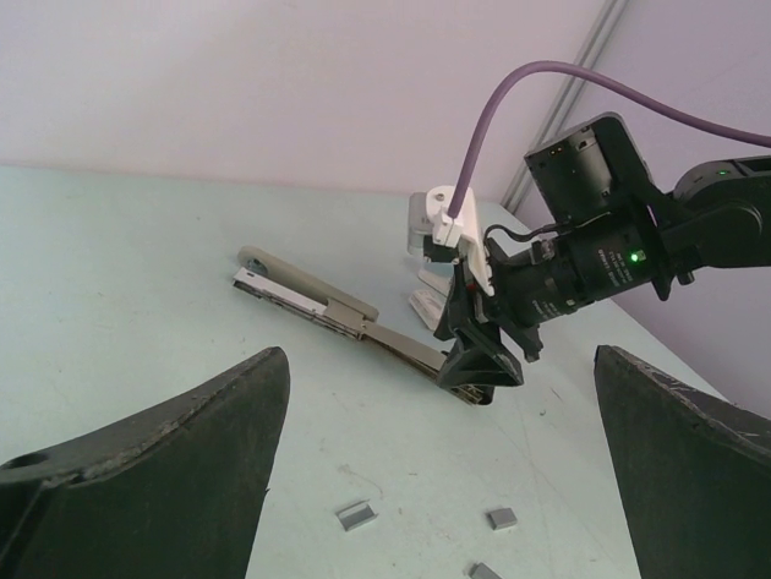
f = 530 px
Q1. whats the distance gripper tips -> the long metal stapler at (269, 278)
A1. Estimated at 42.6 cm.

